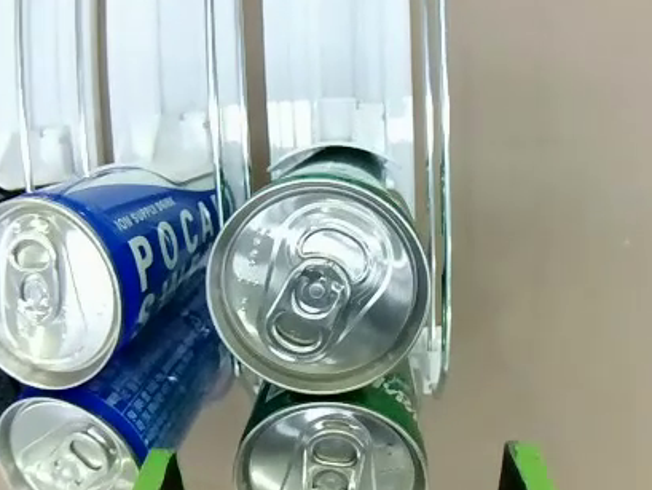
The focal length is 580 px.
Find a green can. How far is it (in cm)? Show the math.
Location: (329, 470)
Endpoints: (234, 482), (425, 453)
Apparent size = √((425 - 234)² + (482 - 453)²) = 193 px
Real size ≈ 4.9 cm
Distance = focal length · real size / apparent size = 580 · 4.9 / 193 = 14.7 cm
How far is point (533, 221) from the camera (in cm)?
26.5
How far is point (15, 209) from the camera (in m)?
0.126
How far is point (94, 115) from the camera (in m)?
0.248
